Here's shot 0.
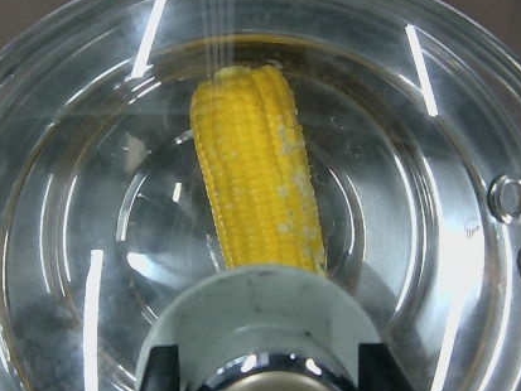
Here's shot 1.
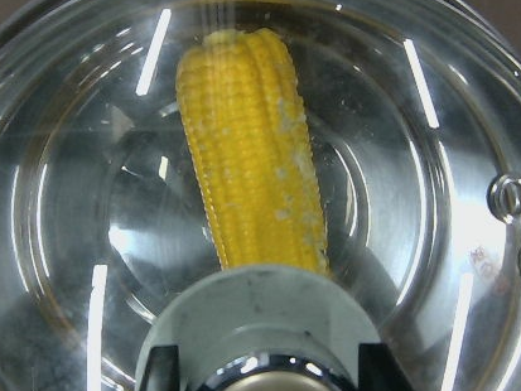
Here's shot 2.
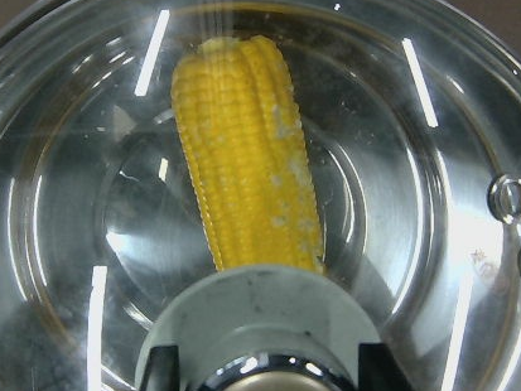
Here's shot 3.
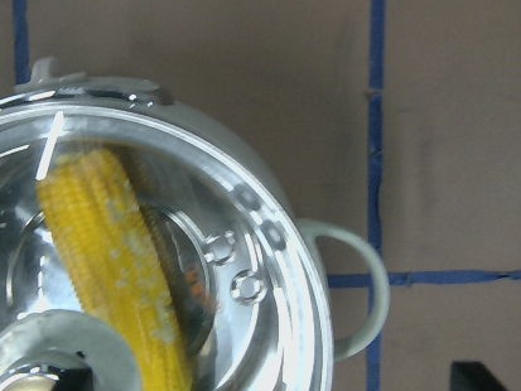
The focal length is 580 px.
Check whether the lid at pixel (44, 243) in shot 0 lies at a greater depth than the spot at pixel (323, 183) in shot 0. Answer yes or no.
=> No
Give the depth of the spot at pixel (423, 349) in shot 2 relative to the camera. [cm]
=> About 27.3 centimeters
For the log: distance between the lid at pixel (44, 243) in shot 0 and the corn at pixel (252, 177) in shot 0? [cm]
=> About 9.7 centimeters
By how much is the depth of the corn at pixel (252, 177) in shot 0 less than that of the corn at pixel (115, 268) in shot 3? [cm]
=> 5.6 centimeters
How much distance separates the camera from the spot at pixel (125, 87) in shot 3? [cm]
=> About 28.6 centimeters
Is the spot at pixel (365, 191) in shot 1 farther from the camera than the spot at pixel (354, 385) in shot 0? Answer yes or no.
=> Yes
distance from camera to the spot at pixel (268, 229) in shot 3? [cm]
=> About 28.1 centimeters
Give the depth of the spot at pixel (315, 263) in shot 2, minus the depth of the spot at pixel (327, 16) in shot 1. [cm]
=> 4.6 centimeters
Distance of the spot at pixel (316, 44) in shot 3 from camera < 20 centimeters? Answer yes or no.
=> No
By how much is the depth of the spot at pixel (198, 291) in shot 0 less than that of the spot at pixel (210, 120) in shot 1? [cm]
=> 5.8 centimeters
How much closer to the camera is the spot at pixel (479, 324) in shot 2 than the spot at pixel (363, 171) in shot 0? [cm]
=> 5.6 centimeters
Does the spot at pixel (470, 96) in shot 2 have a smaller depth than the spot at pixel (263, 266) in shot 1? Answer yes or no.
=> No
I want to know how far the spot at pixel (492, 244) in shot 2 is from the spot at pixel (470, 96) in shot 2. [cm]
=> About 6.6 centimeters
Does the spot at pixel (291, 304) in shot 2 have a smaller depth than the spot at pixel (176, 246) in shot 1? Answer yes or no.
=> Yes
